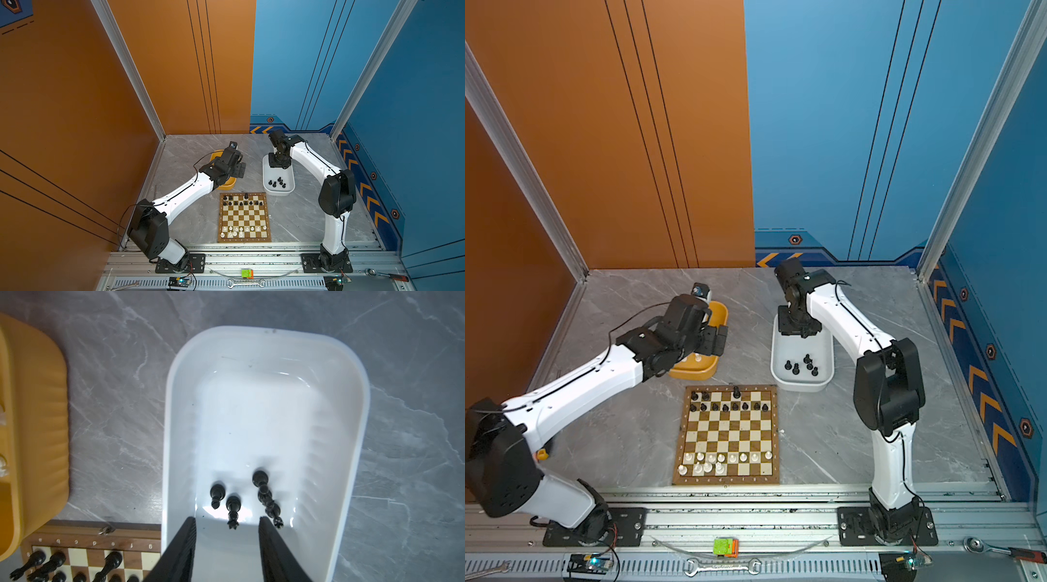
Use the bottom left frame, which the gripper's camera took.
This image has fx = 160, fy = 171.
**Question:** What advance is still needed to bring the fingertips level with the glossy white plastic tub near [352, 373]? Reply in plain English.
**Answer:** Along the gripper's pointing direction, the glossy white plastic tub near [352, 373] lies ahead of the fingertips by 0.072 m.

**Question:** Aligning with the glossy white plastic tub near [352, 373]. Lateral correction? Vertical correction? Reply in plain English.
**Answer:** The sideways and vertical offset from the gripper's axis to the glossy white plastic tub near [352, 373] is 0.102 m to the right and 0.068 m up.

